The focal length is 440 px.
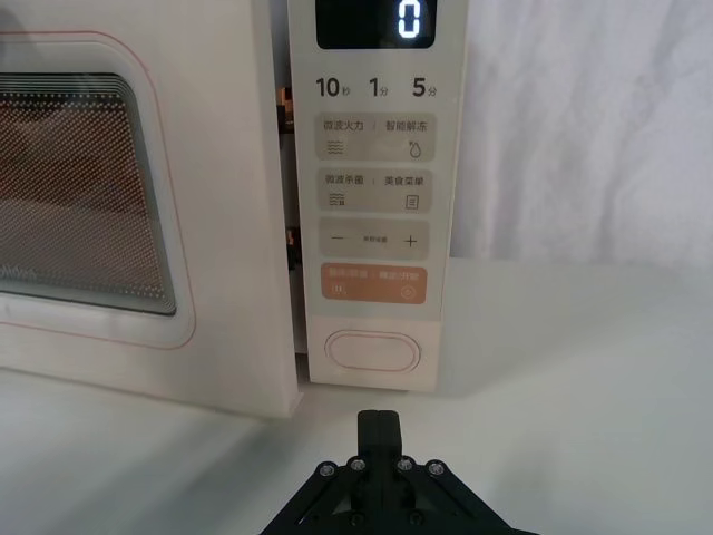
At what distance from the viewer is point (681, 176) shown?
1.605 ft

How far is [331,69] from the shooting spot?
200 millimetres

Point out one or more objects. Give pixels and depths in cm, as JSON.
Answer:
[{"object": "pill-shaped button", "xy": [373, 352], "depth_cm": 26.4}]

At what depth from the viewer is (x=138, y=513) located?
0.702 ft

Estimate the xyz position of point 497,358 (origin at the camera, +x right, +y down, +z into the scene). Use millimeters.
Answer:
(105, 65, 326)

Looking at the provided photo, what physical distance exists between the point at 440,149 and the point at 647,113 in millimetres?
395

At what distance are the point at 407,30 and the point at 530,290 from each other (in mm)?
302

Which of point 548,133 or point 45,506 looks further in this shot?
point 548,133

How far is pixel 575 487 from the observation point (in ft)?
0.747

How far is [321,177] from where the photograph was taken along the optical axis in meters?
0.222

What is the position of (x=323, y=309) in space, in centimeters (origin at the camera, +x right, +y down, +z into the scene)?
(-1.9, 2.3, 25.5)

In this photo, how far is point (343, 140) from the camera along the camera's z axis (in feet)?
0.698

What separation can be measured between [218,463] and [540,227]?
0.454 m

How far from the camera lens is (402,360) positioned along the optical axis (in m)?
0.264

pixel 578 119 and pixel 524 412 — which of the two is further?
pixel 578 119

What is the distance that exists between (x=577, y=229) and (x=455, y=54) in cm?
41.5

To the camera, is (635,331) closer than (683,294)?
Yes

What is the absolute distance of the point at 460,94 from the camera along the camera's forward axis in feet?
0.647
